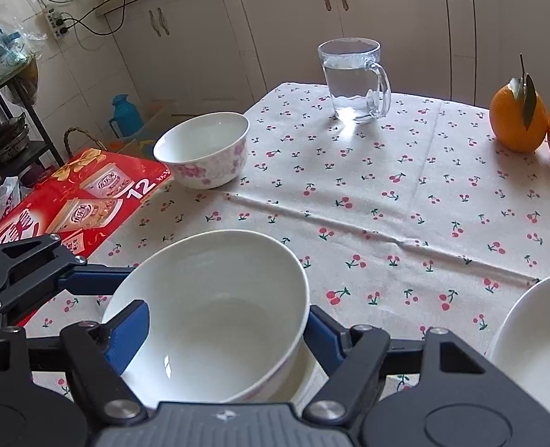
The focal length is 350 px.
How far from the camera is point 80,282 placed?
170 millimetres

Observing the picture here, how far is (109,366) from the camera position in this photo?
68 millimetres

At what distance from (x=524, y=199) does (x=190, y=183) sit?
35.1 cm

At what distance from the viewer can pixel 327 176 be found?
0.36m

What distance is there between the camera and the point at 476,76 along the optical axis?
2.950ft

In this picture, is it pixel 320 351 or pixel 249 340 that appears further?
pixel 249 340

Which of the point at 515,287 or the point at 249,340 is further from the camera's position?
the point at 515,287

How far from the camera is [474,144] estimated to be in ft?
1.18

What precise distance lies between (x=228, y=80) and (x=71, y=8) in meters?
0.91

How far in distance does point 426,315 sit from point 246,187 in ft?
0.74

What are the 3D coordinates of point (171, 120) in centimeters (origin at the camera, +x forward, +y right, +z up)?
(169.1, -52.9, 54.1)

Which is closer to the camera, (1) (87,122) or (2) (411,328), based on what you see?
(2) (411,328)

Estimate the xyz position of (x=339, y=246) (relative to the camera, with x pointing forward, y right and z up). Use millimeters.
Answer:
(289, 55, -19)

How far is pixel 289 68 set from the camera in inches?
49.16

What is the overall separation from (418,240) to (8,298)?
0.29 m

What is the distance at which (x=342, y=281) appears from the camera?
26.2cm

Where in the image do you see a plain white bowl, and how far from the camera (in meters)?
[218, 305], 0.179 meters

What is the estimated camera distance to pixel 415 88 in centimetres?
105.1

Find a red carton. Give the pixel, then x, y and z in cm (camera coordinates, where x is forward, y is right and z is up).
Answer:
(79, 202), at (47.7, -30.1, 3.4)

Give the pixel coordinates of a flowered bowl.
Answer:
[202,152]
